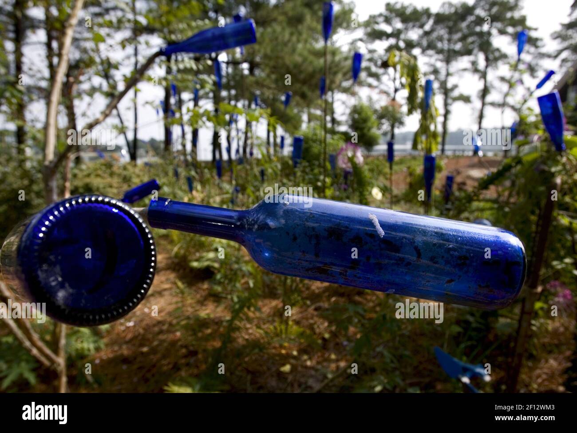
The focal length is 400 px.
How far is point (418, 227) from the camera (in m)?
0.28
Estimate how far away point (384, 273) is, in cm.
28.9
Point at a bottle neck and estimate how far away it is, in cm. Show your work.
Pixel: (195, 219)
Endpoints: (147, 211), (239, 227)
Size in the image = √((239 − 147)² + (227 − 211)²) = 93 px
Real size ≈ 7.3 cm
Distance = focal length × real size ÷ size in the image = 400 × 7.3 ÷ 93 = 31.4 cm
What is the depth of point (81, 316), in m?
0.28
